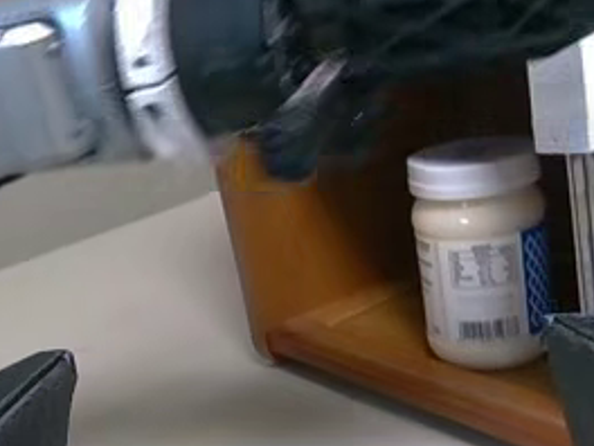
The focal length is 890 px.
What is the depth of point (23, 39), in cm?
24.9
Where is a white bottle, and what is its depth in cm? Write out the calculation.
Position in the image: (482, 203)
Endpoints: (472, 141), (492, 368)
Size in pixels = √((492 − 472)² + (368 − 141)²) = 228 px
Real size ≈ 10.1 cm
Depth = focal length × real size / size in pixels = 890 × 10.1 / 228 = 39.4 cm
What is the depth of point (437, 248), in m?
0.391
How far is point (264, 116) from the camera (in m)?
0.247
